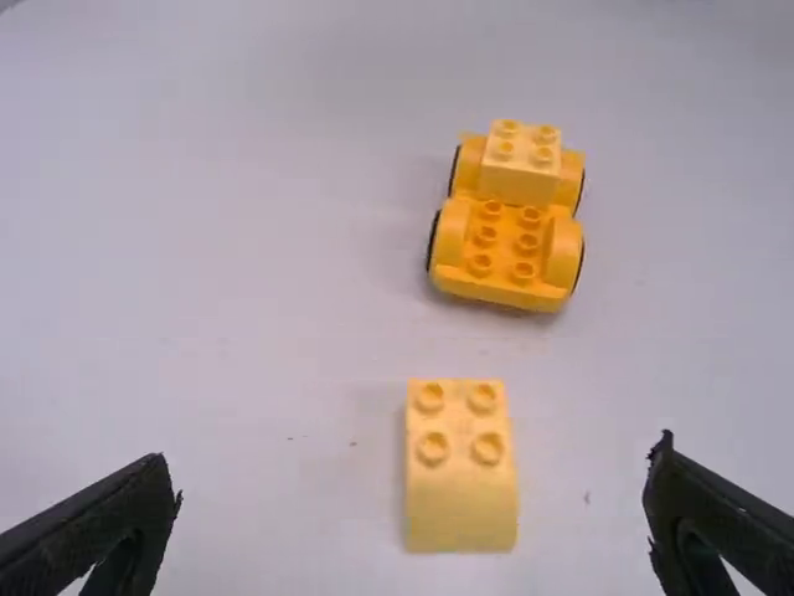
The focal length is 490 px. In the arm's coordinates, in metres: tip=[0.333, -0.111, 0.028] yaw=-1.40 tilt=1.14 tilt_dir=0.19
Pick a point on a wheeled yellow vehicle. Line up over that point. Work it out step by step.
Wheeled yellow vehicle: pixel (511, 222)
Going straight down, the gripper lands at: (421, 555)
Gap right in the picture ≈ 0.041 m
Gap up in the picture ≈ 0.122 m
Picture right, in the arm's axes = (cos(yaw), sin(yaw)) = (cos(-1.40), sin(-1.40)) = (0.170, -0.985)
Picture up, in the arm's axes = (-sin(yaw), cos(yaw)) = (0.985, 0.170)
Move = gap right × picture right + gap up × picture up = 0.041 × (0.170, -0.985) + 0.122 × (0.985, 0.170) = (0.127, -0.020) m
Target = tip + move = (0.333, -0.111) + (0.127, -0.020) = (0.460, -0.131) m
Length of the move = √(0.127² + (-0.020)²) = 0.129 m
Lined up before moving (within 0.02 m)? 0.129 ≥ 0.02, so no
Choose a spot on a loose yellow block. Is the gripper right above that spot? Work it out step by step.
Loose yellow block: pixel (459, 466)
Going straight down, the gripper lands at: (421, 555)
Gap right in the picture ≈ 0.012 m
Gap up in the picture ≈ 0.021 m
Picture right, in the arm's axes = (cos(yaw), sin(yaw)) = (cos(-1.40), sin(-1.40)) = (0.170, -0.985)
Picture up, in the arm's axes = (-sin(yaw), cos(yaw)) = (0.985, 0.170)
Move = gap right × picture right + gap up × picture up = 0.012 × (0.170, -0.985) + 0.021 × (0.985, 0.170) = (0.023, -0.008) m
Target = tip + move = (0.333, -0.111) + (0.023, -0.008) = (0.356, -0.119) m
Length of the move = √(0.023² + (-0.008)²) = 0.024 m
Lined up (within 0.02 m)? 0.024 ≥ 0.02, so no
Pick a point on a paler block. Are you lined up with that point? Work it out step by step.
Paler block: pixel (521, 168)
Going straight down, the gripper lands at: (421, 555)
Gap right in the picture ≈ 0.046 m
Gap up in the picture ≈ 0.137 m
Picture right, in the arm's axes = (cos(yaw), sin(yaw)) = (cos(-1.40), sin(-1.40)) = (0.170, -0.985)
Picture up, in the arm's axes = (-sin(yaw), cos(yaw)) = (0.985, 0.170)
Move = gap right × picture right + gap up × picture up = 0.046 × (0.170, -0.985) + 0.137 × (0.985, 0.170) = (0.143, -0.022) m
Target = tip + move = (0.333, -0.111) + (0.143, -0.022) = (0.476, -0.133) m
Length of the move = √(0.143² + (-0.022)²) = 0.145 m
Lined up (within 0.02 m)? 0.145 ≥ 0.02, so no
